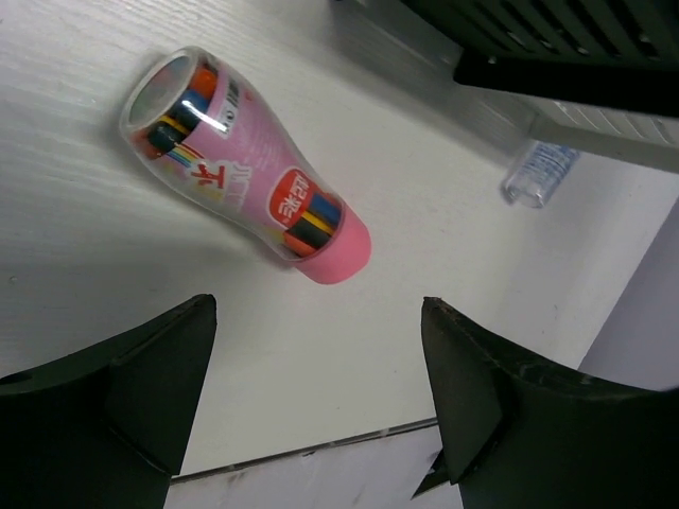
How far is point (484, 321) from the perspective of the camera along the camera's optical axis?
41.9cm

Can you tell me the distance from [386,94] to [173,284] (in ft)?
0.498

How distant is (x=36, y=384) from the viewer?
0.229 feet

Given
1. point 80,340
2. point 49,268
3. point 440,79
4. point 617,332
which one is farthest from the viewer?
point 617,332

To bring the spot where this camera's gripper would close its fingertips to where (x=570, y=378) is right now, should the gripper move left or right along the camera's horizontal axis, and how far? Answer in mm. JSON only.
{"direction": "right", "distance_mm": 49}

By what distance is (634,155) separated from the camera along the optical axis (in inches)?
10.35

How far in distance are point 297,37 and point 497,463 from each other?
18.2cm

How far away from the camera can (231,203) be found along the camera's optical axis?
0.531 ft

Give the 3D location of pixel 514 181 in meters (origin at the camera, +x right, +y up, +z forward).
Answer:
(0.149, 0.063, 0.339)

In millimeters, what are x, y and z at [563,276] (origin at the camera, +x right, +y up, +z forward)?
(275, -21, 489)

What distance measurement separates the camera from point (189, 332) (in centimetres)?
12.3

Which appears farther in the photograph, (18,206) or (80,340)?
(80,340)

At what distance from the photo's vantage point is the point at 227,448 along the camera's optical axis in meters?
0.278

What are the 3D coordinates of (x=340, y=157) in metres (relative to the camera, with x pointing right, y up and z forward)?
(0.005, 0.056, 0.229)

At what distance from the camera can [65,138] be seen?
153mm

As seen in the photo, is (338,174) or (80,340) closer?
(80,340)

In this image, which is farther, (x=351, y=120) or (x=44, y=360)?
(x=351, y=120)

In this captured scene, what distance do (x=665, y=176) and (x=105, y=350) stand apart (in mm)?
682

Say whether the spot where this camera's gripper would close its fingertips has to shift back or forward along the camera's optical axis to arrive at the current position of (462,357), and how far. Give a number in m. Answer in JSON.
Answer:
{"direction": "back", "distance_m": 0.049}

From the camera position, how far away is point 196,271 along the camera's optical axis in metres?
0.209

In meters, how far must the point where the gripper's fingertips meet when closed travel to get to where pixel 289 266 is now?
0.095

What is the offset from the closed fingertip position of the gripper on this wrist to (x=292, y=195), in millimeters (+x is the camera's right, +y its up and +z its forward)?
(-11, 42, 21)

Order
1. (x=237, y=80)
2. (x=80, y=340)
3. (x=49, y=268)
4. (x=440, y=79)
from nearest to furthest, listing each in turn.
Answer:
(x=237, y=80) → (x=49, y=268) → (x=80, y=340) → (x=440, y=79)

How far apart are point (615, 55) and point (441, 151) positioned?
0.395 feet

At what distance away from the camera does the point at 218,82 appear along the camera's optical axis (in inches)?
5.40

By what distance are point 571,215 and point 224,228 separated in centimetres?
37.7

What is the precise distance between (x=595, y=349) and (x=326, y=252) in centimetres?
70.9
